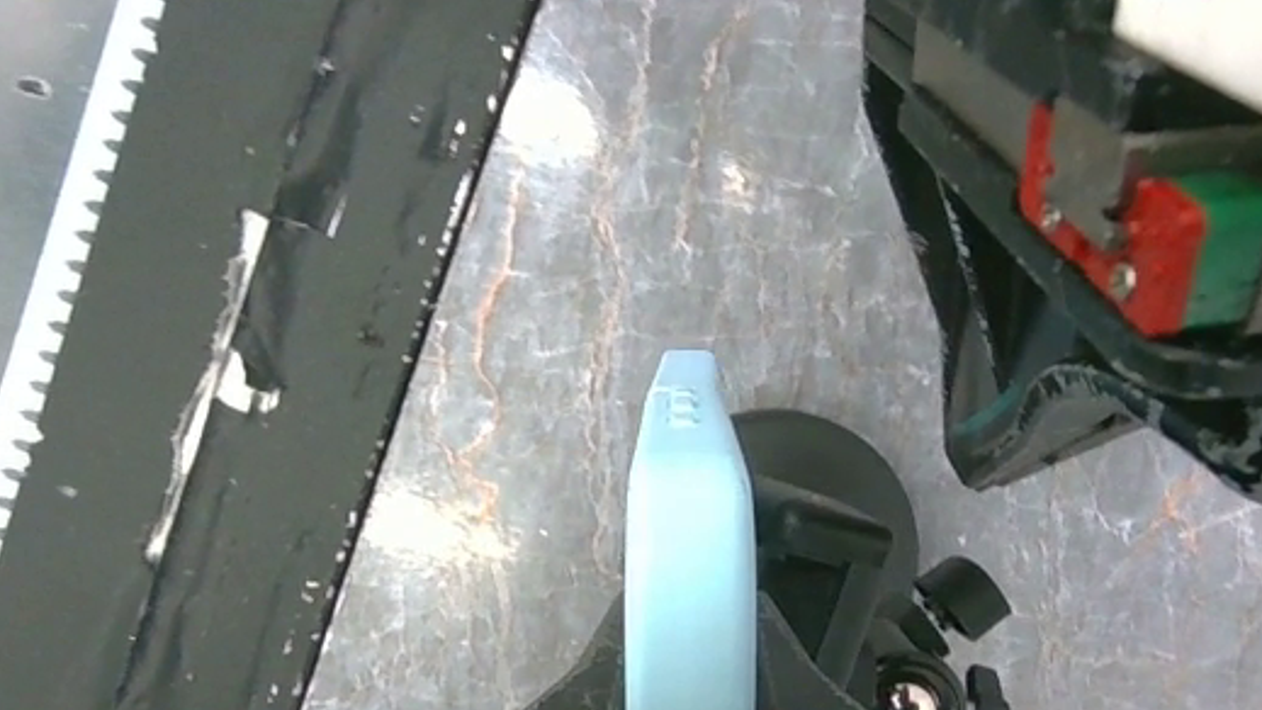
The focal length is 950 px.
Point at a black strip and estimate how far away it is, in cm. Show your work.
Position in the image: (334, 37)
Endpoints: (84, 287), (404, 389)
Span in the image = sqrt((404 - 84)^2 + (389 - 287)^2) = 336 px
True span ≈ 11.3 cm
Depth = focal length * true span / span in the image = 950 * 11.3 / 336 = 31.9 cm
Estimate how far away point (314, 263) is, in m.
0.335
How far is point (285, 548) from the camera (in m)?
0.345
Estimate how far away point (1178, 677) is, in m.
0.392
